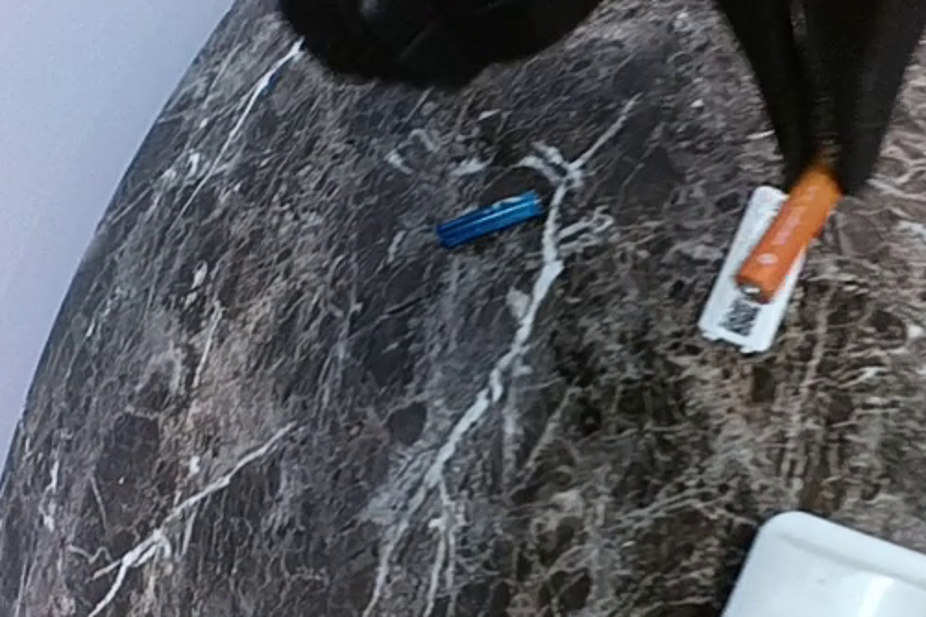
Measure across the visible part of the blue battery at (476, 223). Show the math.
Actual size ≈ 4.2 cm
Edges: (440, 237), (541, 201)
Size in the image = √((541 − 440)² + (237 − 201)²) = 107 px
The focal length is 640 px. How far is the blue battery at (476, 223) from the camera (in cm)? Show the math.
Distance from the camera = focal length × actual size / size in the image = 640 × 4.2 / 107 = 25.1 cm
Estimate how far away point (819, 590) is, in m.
0.142
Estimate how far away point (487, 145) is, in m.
0.270
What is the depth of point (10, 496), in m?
0.307
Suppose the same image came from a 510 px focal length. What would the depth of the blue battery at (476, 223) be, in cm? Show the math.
Distance from the camera = focal length × actual size / size in the image = 510 × 4.2 / 107 = 20.0 cm
